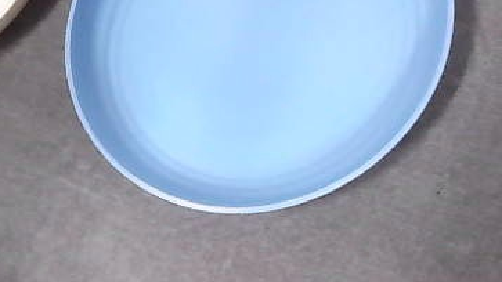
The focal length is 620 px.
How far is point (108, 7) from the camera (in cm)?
35.8
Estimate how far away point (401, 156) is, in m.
0.308
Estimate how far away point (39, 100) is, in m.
0.372
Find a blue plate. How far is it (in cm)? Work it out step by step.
Location: (262, 28)
Endpoints: (68, 31), (451, 31)
Span in the image = 451 - 68 = 383 px
Physical span ≈ 19.8 cm
Depth = focal length · physical span / span in the image = 620 · 19.8 / 383 = 32.1 cm
